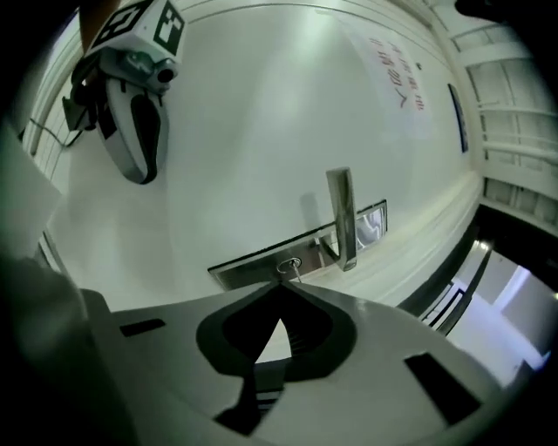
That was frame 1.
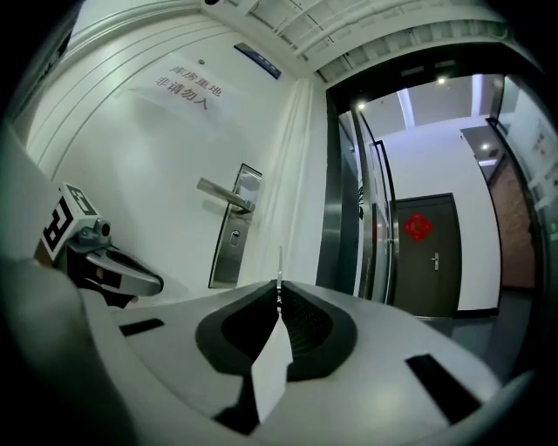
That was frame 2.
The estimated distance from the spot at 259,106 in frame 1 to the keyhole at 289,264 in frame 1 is 22.8 centimetres.
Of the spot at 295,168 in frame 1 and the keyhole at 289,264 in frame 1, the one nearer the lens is the spot at 295,168 in frame 1.
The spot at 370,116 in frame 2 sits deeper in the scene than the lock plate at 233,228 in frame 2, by 218.1 centimetres.
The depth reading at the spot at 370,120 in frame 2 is 251.1 centimetres.
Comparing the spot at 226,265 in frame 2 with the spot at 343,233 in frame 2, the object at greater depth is the spot at 343,233 in frame 2.
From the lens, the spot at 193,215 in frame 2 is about 26.0 centimetres away.
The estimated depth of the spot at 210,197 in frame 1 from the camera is 16.3 centimetres.
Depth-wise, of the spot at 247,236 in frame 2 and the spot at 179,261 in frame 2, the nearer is the spot at 179,261 in frame 2.
